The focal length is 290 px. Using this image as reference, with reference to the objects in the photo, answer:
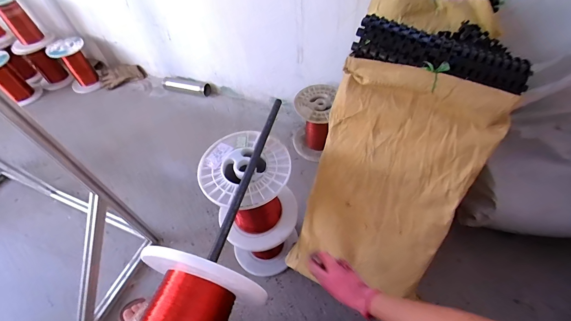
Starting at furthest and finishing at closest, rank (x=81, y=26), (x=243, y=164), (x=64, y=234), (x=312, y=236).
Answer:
(x=81, y=26) > (x=64, y=234) > (x=312, y=236) > (x=243, y=164)

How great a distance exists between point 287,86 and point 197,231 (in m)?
0.69

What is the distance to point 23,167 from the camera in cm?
105.3

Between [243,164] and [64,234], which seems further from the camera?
[64,234]

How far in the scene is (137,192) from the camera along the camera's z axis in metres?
1.09

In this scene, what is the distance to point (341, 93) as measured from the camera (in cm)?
61.0

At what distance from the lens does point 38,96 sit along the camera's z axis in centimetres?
149.3

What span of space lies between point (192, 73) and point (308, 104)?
68.7 cm

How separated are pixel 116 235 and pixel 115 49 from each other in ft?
3.28

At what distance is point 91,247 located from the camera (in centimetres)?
74.3

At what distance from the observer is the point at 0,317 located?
0.88 meters

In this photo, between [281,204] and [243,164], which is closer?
[243,164]

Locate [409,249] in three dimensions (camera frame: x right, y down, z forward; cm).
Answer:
(27.9, 20.0, 64.5)

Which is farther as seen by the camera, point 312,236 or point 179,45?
point 179,45

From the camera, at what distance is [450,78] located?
495 millimetres

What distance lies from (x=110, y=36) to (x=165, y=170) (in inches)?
31.93

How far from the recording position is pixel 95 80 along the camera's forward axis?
1527 millimetres

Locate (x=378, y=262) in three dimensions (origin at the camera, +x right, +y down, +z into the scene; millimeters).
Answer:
(221, 244, 683)

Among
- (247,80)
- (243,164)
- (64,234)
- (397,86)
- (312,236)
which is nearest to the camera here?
(397,86)

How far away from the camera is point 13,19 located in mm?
1321

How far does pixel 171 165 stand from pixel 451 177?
0.99 m

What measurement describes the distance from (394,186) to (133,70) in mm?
1469

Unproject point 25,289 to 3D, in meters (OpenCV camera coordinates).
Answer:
(-0.848, 0.419, 0.935)
